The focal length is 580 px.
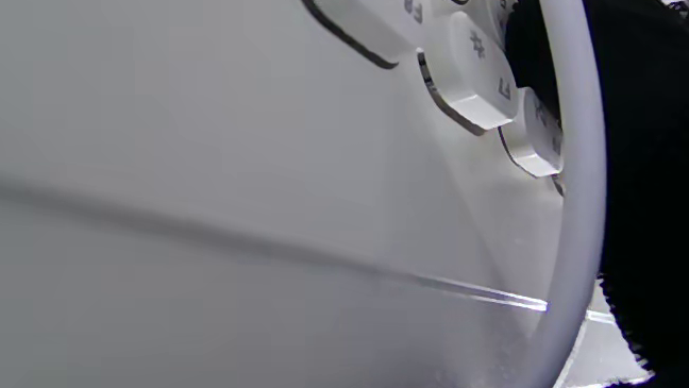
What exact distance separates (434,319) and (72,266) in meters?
0.047

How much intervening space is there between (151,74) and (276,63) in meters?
0.015

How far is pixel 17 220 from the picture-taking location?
44 mm

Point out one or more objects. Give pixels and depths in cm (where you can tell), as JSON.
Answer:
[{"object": "cable", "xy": [577, 159]}, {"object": "keyboard", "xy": [98, 105], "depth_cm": 4.9}]

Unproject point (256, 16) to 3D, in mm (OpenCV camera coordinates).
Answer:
(-9, -19, 62)

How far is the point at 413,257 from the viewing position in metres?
0.077

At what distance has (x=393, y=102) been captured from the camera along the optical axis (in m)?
0.078

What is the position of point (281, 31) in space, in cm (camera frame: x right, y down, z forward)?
(-0.7, -1.8, 6.4)

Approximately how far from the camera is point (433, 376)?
7.7cm

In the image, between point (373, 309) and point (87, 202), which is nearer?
point (87, 202)

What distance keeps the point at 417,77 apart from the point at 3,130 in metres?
0.054

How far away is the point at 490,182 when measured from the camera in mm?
93

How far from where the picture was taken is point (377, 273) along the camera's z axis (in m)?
0.072

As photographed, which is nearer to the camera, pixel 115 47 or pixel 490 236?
pixel 115 47

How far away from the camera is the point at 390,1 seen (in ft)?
0.240

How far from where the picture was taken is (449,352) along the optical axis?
79 millimetres
